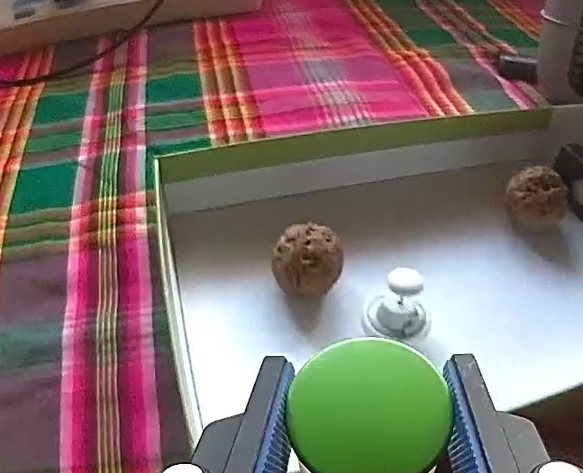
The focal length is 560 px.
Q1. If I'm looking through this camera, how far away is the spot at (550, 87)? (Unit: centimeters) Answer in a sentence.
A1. The spot at (550, 87) appears at a camera distance of 31.9 centimeters.

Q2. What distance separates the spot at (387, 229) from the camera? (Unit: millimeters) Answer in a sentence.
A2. The z-distance from the camera to the spot at (387, 229) is 250 millimeters.

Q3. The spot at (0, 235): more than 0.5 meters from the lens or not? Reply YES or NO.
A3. NO

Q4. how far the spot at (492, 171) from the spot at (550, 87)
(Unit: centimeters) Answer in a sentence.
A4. The direct distance between the spot at (492, 171) and the spot at (550, 87) works out to 9.4 centimeters.

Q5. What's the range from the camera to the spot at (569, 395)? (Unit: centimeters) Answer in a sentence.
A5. The z-distance from the camera to the spot at (569, 395) is 15.6 centimeters.

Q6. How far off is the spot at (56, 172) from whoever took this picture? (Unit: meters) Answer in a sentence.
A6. Seen from the camera, the spot at (56, 172) lies at a depth of 0.282 meters.

